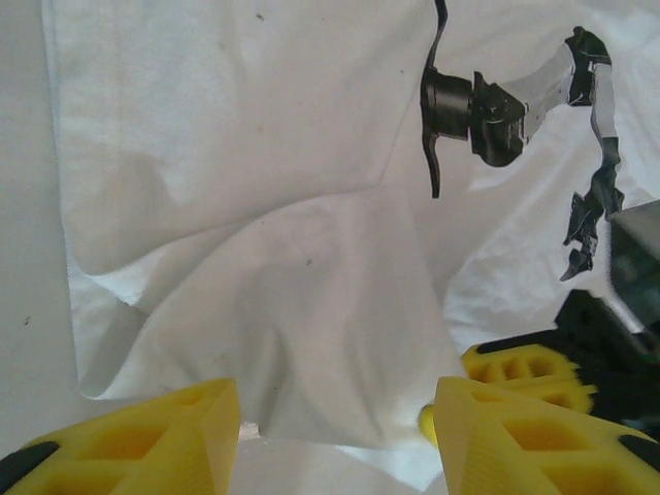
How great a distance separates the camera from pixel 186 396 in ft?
0.267

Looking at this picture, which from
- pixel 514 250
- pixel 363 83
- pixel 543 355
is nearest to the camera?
pixel 543 355

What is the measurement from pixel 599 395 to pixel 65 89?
0.224m

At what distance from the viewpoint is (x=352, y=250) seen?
0.195 meters

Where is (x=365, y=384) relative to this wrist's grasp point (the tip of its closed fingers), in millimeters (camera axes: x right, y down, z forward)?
(13, 24, 80)

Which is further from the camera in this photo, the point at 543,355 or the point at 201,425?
the point at 543,355

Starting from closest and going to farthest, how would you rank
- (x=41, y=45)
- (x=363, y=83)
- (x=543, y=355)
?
1. (x=41, y=45)
2. (x=543, y=355)
3. (x=363, y=83)

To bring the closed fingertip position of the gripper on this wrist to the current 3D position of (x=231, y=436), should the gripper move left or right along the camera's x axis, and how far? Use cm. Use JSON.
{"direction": "left", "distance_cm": 2.3}

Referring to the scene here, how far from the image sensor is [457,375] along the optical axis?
0.171m

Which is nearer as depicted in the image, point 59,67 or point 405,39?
point 59,67

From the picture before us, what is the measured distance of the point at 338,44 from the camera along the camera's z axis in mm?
205

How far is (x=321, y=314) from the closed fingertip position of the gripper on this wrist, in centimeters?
8.7

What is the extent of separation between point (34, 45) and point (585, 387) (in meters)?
0.233

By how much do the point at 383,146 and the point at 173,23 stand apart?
11.8cm

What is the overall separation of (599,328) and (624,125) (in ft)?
1.055

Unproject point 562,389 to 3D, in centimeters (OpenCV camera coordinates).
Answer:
(8.8, 5.4, 15.3)

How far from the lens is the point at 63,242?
0.147m

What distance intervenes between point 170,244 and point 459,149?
0.187 m

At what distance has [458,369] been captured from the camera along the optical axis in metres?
0.173

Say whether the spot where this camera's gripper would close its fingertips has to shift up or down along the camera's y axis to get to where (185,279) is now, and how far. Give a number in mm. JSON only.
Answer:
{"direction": "up", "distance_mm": 21}

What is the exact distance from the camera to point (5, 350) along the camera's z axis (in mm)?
139

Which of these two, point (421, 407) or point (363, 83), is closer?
point (421, 407)

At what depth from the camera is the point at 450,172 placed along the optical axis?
0.258 metres

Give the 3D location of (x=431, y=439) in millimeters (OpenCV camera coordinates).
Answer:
(41, 78, 163)

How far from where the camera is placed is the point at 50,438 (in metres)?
0.066

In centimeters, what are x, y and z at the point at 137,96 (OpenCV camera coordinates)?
(-7.5, -5.9, 15.7)
